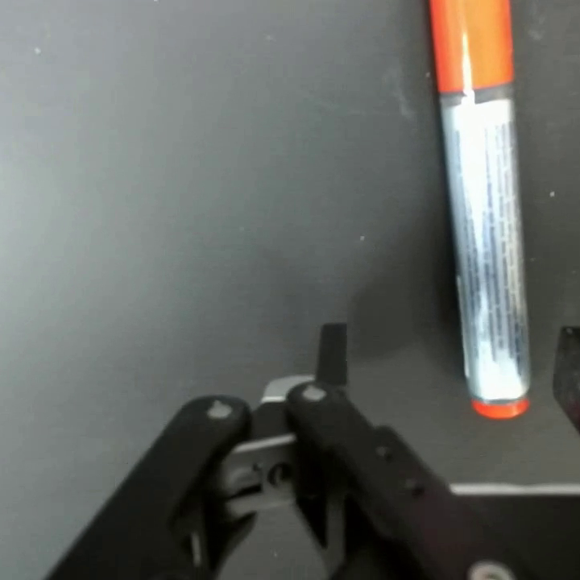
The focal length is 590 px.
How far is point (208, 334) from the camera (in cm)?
17.3
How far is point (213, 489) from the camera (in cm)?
10.0
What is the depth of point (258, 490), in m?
0.116
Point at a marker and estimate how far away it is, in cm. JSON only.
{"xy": [488, 242], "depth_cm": 15.4}
